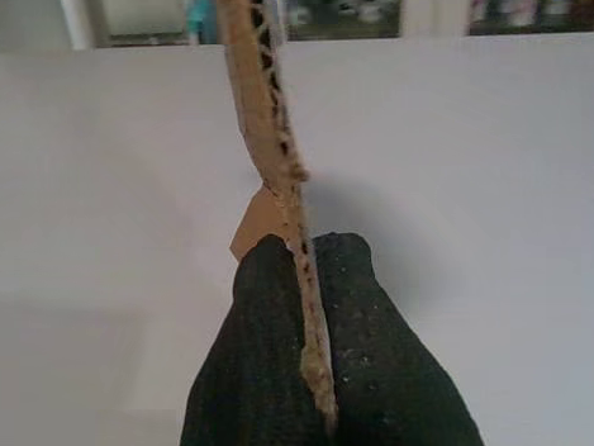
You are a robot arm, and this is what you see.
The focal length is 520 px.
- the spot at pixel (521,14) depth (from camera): 0.961 meters.
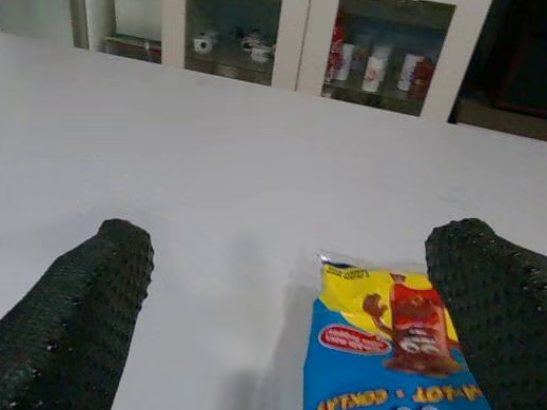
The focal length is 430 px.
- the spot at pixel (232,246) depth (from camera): 0.258 meters.
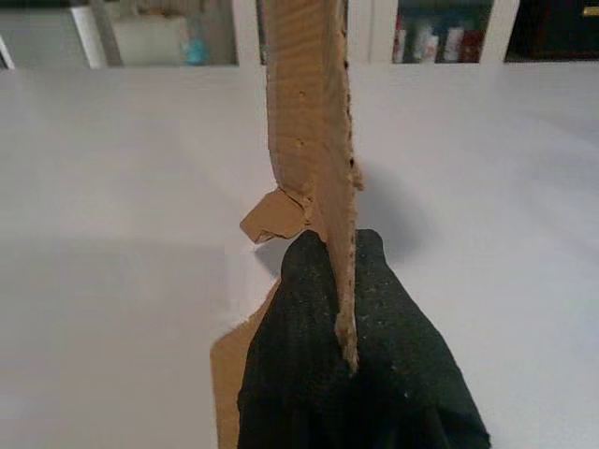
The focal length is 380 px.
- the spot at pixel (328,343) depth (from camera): 0.061 meters.
